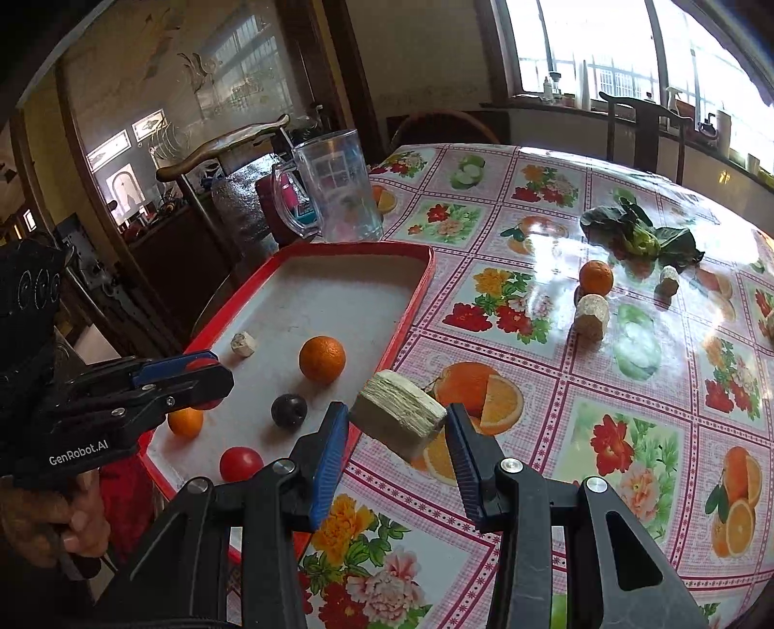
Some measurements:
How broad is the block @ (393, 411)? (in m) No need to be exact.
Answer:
0.03 metres.
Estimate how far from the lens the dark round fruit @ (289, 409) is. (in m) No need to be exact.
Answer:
0.19 metres.
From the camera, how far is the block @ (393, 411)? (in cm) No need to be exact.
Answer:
11 centimetres.
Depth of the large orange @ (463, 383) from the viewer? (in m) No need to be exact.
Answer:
0.20 metres.
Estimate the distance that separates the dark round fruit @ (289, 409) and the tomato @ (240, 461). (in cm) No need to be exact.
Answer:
5 centimetres.
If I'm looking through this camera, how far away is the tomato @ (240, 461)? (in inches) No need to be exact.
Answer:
6 inches.
